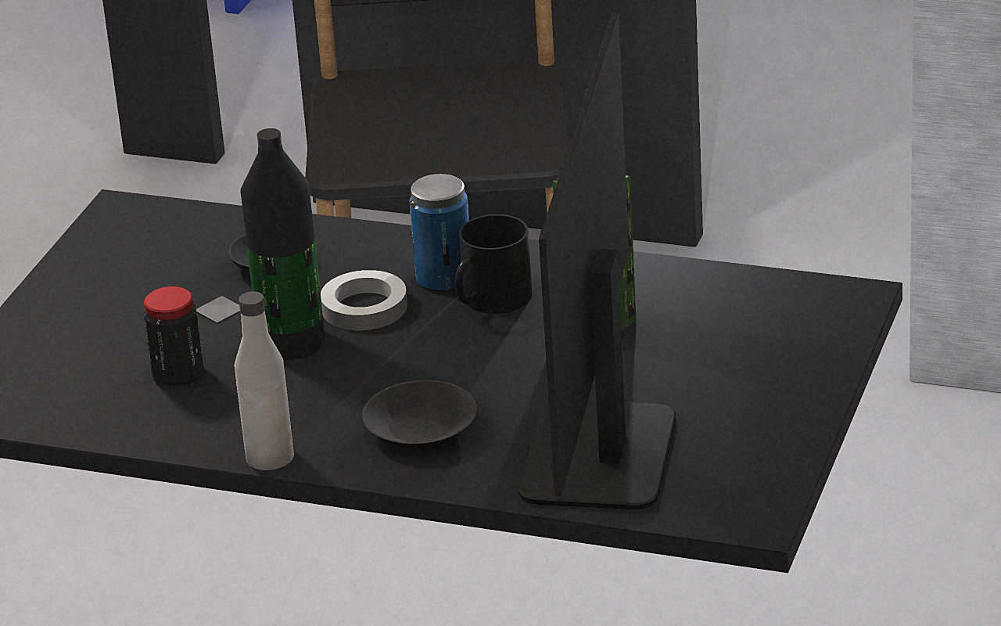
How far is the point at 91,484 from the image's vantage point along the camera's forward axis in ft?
17.27

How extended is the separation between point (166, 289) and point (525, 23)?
1780 mm

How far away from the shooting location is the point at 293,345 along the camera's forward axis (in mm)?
4075

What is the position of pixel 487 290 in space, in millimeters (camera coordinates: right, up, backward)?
(-17, 29, -4137)

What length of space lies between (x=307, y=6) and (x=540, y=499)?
7.297ft

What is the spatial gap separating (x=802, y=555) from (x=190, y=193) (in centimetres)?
168.0

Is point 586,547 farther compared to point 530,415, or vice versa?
point 586,547

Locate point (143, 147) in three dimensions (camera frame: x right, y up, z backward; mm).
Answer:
(-710, 329, -6230)

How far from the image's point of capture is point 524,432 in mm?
3909

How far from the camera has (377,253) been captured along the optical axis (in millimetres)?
4308

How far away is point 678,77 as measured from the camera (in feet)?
18.48

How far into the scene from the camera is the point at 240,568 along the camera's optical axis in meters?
5.04

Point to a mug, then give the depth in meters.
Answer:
(494, 264), 4.114 meters

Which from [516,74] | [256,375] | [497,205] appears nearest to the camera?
[256,375]

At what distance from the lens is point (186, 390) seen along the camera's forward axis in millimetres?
4038

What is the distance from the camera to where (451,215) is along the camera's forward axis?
4146 mm

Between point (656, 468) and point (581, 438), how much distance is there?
11.5 cm

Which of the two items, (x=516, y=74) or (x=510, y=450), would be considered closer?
(x=510, y=450)
